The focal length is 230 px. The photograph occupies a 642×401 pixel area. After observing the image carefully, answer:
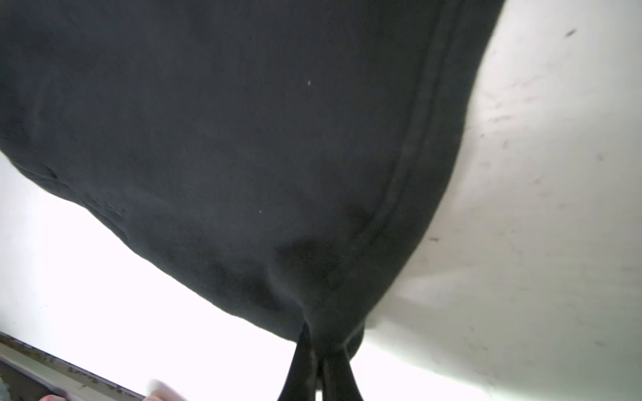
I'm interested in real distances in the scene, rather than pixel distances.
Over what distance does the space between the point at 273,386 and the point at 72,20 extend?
23.1cm

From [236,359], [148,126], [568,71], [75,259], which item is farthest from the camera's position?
[75,259]

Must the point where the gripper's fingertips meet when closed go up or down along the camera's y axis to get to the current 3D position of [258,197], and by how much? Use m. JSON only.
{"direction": "up", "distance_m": 0.050}

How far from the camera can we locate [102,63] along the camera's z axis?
0.416 feet

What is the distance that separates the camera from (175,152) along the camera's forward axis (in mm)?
114

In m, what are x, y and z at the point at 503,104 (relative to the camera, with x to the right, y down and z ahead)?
(0.065, -0.030, 0.079)

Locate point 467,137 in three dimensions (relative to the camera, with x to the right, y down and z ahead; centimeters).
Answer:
(5.5, -2.1, 8.4)

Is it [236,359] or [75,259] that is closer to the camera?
[236,359]

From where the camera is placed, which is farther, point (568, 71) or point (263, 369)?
point (263, 369)

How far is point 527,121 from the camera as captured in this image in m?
0.08

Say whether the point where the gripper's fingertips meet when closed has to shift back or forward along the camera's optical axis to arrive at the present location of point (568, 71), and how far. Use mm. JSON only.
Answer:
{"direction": "back", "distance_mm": 22}

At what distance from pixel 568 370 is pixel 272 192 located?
0.13m

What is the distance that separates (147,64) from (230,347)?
0.515ft

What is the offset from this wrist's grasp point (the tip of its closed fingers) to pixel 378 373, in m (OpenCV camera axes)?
(0.029, 0.030, 0.015)

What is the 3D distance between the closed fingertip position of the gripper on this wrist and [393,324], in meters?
0.04

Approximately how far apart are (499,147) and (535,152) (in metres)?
0.01

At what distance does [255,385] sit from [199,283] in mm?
68

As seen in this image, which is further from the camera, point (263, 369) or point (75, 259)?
point (75, 259)

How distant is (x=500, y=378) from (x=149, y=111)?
0.20 metres

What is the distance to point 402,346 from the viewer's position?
0.339 ft

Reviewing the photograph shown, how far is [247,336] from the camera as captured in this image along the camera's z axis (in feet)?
0.44

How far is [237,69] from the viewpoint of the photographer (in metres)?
0.10

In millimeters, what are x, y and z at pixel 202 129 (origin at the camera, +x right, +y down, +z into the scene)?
(-55, -30, 105)

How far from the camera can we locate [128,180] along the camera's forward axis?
5.20 inches

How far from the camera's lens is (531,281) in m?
0.08

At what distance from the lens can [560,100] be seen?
0.07 metres

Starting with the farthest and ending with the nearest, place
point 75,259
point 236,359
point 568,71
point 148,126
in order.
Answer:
point 75,259, point 236,359, point 148,126, point 568,71
